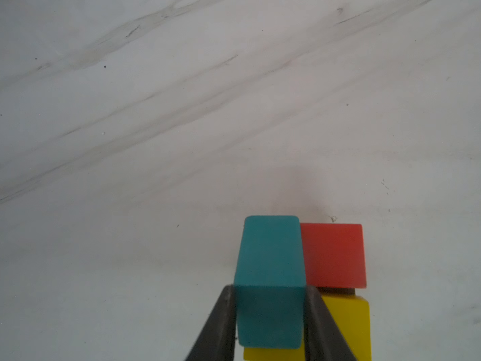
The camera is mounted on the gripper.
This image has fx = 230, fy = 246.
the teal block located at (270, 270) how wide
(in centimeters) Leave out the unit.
2.9
